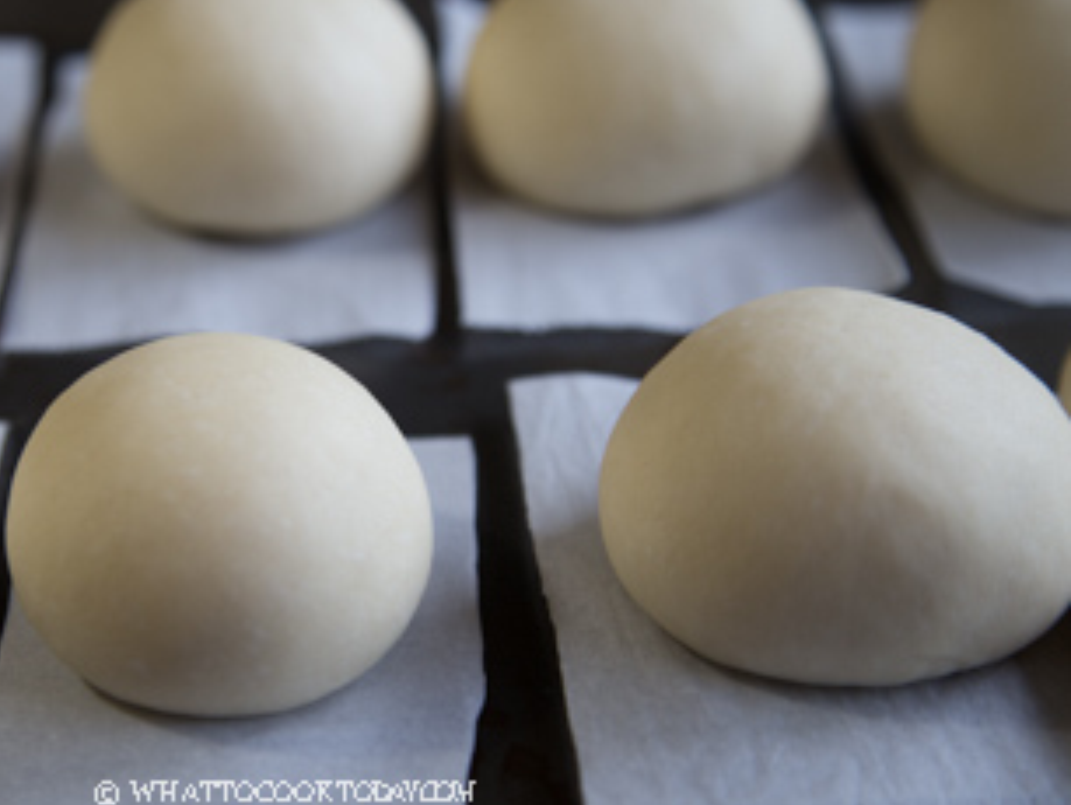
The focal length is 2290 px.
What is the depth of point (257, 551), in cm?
31.8
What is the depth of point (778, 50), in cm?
41.7
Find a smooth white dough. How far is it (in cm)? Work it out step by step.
Pixel: (218, 526)
Endpoints: (8, 519), (432, 537)
Apparent span = √((432 - 8)² + (537 - 519)²) = 424 px
Physical span ≈ 6.0 cm
Depth = focal length · physical span / apparent span = 2290 · 6.0 / 424 = 32.4 cm
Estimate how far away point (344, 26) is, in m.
0.42
